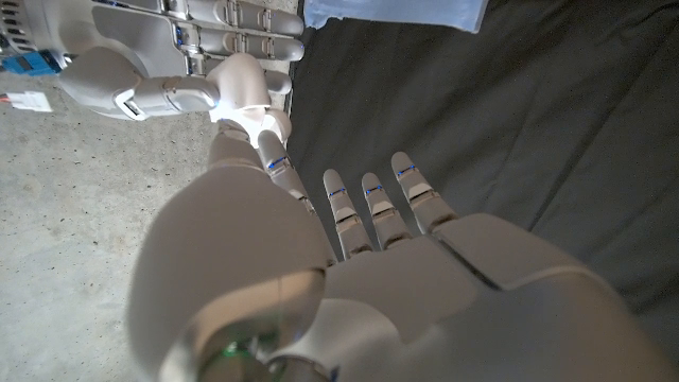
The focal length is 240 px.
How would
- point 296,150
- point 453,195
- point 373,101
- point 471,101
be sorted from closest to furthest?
point 471,101, point 453,195, point 373,101, point 296,150

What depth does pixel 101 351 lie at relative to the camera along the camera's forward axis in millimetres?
777

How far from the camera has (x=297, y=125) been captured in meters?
0.807

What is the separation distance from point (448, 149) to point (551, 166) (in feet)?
0.560

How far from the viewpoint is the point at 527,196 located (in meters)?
0.440

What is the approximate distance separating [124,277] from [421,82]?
989 millimetres

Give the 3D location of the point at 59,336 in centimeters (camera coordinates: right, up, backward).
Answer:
(-78.6, -36.8, -67.6)

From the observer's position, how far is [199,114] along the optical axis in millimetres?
712

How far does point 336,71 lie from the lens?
2.134 feet

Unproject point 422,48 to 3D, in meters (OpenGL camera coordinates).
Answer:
(0.185, 0.286, -0.494)

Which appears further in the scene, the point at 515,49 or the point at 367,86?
the point at 367,86

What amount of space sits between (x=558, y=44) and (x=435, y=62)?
187mm

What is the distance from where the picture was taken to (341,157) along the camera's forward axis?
2.338 feet

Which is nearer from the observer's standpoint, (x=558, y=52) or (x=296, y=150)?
(x=558, y=52)

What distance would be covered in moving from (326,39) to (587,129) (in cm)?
58.9

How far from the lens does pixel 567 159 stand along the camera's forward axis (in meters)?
0.393

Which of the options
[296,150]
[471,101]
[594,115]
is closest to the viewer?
[594,115]

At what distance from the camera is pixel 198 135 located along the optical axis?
0.731 metres

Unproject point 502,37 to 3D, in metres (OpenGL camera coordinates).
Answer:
(0.290, 0.253, -0.407)

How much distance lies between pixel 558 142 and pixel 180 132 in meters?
0.882

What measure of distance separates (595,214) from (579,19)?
279 millimetres

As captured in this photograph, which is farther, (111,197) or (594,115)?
(111,197)

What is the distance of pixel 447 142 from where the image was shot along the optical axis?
19.98 inches
